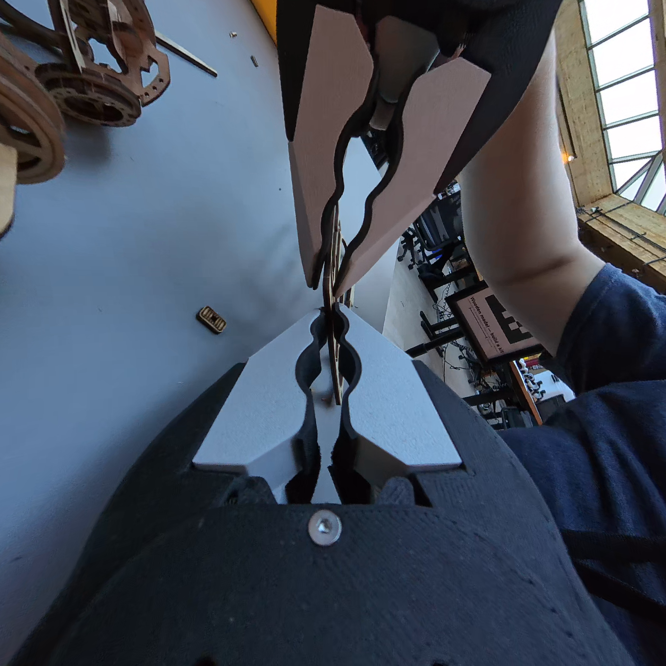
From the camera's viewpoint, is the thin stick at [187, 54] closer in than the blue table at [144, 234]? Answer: no
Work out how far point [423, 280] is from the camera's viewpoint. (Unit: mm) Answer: 4156 millimetres
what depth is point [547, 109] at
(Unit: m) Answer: 0.190 metres
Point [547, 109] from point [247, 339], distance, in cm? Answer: 24.9 centimetres
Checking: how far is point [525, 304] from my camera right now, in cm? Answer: 30.8 centimetres
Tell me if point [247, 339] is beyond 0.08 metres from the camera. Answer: yes
